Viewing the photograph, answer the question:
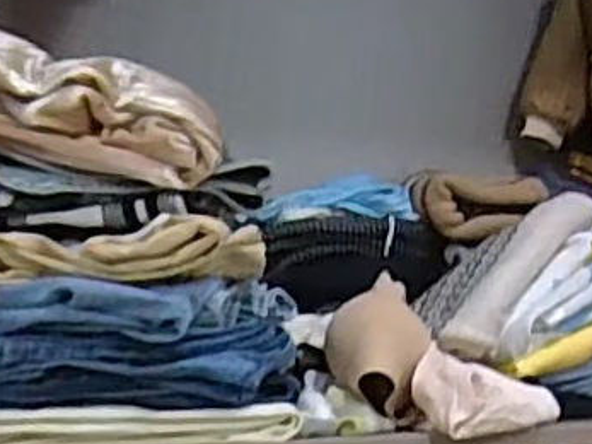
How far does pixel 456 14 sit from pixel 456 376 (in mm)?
792

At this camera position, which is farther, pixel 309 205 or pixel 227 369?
pixel 309 205

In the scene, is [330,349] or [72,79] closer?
[72,79]

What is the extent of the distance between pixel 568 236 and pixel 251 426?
39.6 cm

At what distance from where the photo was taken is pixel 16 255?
74.5 cm

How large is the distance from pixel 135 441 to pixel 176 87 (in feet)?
0.895

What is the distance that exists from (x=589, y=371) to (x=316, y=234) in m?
0.363

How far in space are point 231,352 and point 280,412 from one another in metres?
0.062

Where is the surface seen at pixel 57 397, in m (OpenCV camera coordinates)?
(-0.166, 0.126, 0.752)

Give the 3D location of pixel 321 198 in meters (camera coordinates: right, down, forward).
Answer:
(0.032, -0.027, 1.148)

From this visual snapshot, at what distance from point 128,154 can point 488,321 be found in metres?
0.356

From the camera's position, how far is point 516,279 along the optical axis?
916 mm

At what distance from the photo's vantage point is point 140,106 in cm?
76.9

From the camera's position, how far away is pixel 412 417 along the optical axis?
82.5cm

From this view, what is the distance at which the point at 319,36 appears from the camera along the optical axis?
1449mm

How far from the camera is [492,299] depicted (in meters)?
0.899

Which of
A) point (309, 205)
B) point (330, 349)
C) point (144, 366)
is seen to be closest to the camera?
point (144, 366)

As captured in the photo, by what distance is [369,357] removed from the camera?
79.6 centimetres

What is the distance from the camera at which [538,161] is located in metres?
1.316

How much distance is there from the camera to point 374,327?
0.827 metres

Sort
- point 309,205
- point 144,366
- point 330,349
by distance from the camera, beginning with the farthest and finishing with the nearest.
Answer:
point 309,205, point 330,349, point 144,366

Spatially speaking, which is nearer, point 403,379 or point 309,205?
point 403,379

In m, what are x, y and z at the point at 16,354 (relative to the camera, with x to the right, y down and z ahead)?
(-0.192, 0.094, 0.748)
